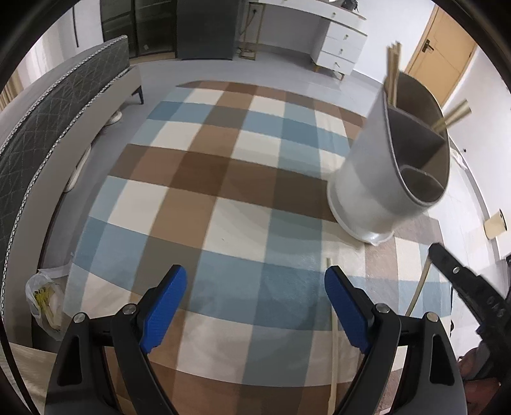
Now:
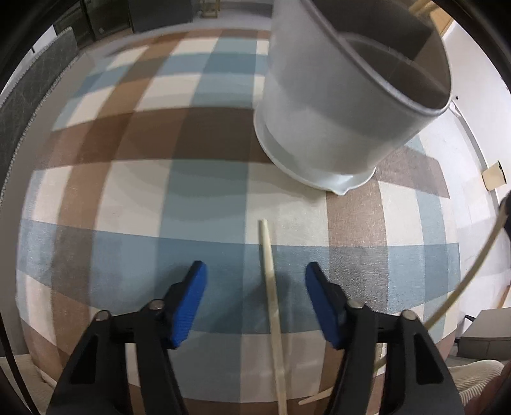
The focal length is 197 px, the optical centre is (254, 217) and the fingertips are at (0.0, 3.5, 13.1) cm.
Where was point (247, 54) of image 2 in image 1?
[310, 125]
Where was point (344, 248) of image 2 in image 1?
[373, 279]
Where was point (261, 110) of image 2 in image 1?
[335, 186]
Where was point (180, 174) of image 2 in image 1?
[278, 220]
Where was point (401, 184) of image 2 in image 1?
[409, 239]
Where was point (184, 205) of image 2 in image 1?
[282, 242]
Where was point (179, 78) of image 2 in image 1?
[263, 137]
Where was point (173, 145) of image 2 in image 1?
[271, 198]
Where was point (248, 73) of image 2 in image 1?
[314, 147]
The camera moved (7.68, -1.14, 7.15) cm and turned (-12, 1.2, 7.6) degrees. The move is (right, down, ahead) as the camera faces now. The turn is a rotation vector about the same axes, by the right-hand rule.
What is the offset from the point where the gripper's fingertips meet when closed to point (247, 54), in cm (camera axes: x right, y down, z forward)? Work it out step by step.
Match in image 1: (310, 125)
Lens distortion: too large to triangulate
Depth by eye ≈ 20.2 cm
Right of the camera ≈ -0.9 cm
Down from the camera ≈ -22.5 cm
From the fingertips = (right, down, depth) - fingertips = (-0.9, -22.5, 20.2) - (0.0, 3.5, 13.1) = (-0.9, -26.0, 7.1) cm
Would the fingertips close on that exact spot? no
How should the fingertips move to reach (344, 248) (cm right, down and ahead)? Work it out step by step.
Match in image 1: (373, 279)
Lens distortion: too large to triangulate
Depth by eye ≈ 14.1 cm
Right of the camera ≈ 7.0 cm
Down from the camera ≈ 2.4 cm
From the fingertips = (right, down, depth) - fingertips = (7.0, 2.4, 14.1) - (0.0, 3.5, 13.1) = (7.0, -1.1, 1.0) cm
Would the fingertips close on that exact spot? no
